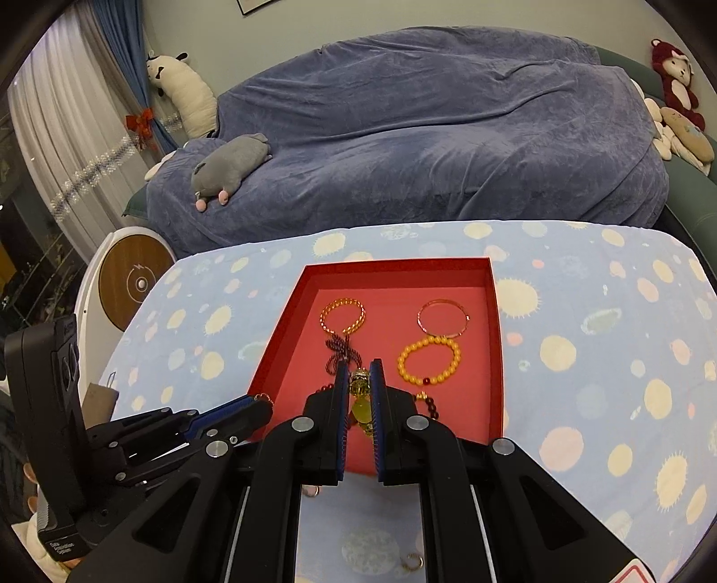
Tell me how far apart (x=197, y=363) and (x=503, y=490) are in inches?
17.11

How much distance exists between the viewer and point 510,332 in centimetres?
27.8

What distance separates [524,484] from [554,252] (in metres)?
0.391

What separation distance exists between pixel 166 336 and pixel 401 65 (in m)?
1.270

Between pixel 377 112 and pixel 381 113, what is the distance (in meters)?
0.018

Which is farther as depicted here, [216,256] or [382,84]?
[382,84]

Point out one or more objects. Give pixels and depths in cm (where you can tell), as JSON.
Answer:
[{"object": "white round stand", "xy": [135, 278], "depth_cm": 90.7}, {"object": "yellow bead bracelet", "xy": [362, 406]}, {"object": "red tray", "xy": [491, 287], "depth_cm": 27.8}]

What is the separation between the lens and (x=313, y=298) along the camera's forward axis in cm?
39.0

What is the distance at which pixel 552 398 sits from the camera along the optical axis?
215mm

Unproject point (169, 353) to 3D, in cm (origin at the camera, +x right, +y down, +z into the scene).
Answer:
(-34.1, 9.2, 40.8)

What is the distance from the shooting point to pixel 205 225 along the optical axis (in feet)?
3.335

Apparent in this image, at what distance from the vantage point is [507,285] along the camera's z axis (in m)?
0.321

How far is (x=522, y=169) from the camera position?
664 millimetres

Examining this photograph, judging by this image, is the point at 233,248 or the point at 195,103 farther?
the point at 195,103

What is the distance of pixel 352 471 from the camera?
227 millimetres

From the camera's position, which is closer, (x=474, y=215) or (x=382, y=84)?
(x=474, y=215)

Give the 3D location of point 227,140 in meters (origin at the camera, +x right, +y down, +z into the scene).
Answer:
(-0.761, -0.929, 1.276)

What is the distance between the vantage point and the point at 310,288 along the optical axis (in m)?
0.384
